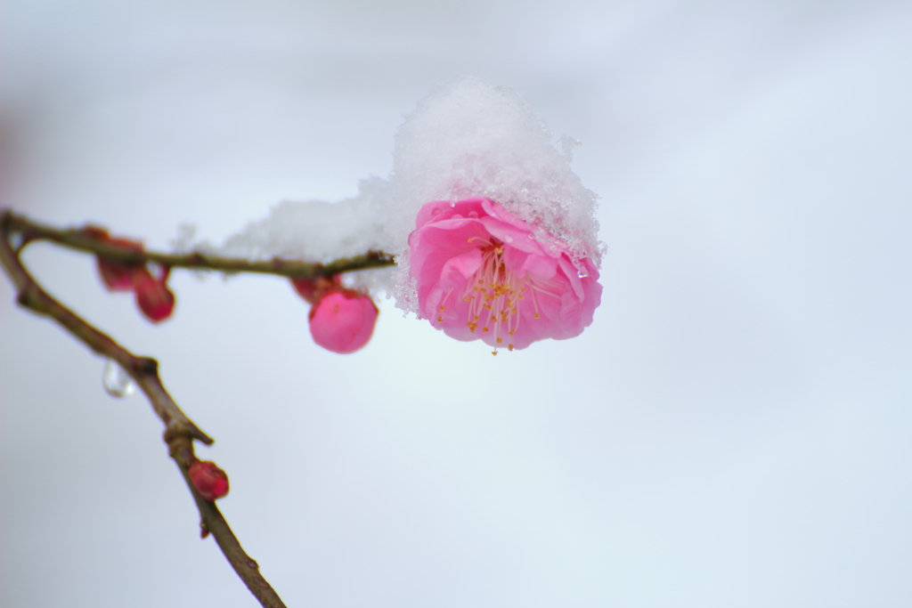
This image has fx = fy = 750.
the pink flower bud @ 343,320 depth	9.3 centimeters.
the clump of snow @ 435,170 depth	8.6 centimeters.
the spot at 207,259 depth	9.3 centimeters.
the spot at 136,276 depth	9.9 centimeters.
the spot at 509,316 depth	9.7 centimeters.
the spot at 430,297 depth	8.6 centimeters.
